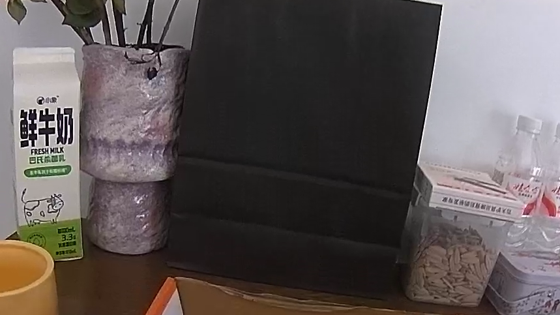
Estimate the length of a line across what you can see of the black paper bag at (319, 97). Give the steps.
Actual size: about 24.8 cm
Opposite edges: (187, 77), (424, 113)
Apparent size = sqrt((424 - 187)^2 + (113 - 77)^2) = 240 px
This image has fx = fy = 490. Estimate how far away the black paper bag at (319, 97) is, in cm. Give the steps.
Distance from the camera = focal length * actual size / apparent size = 490 * 24.8 / 240 = 50.6 cm
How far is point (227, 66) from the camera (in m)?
0.49
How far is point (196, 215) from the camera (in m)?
0.54
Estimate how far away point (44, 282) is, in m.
0.33
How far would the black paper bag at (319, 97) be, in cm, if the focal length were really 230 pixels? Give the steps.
Distance from the camera = focal length * actual size / apparent size = 230 * 24.8 / 240 = 23.8 cm
